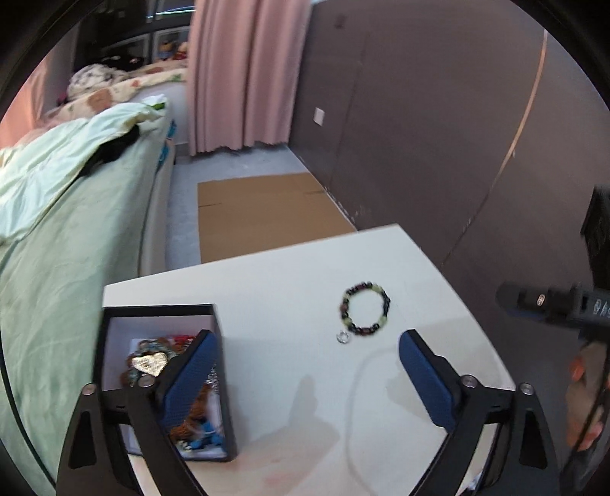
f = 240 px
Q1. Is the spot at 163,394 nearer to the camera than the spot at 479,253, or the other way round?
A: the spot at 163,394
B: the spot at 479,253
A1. A

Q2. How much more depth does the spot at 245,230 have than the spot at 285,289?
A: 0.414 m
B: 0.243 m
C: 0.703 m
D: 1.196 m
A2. C

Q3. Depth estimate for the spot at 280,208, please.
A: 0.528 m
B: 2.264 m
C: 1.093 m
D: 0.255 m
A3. C

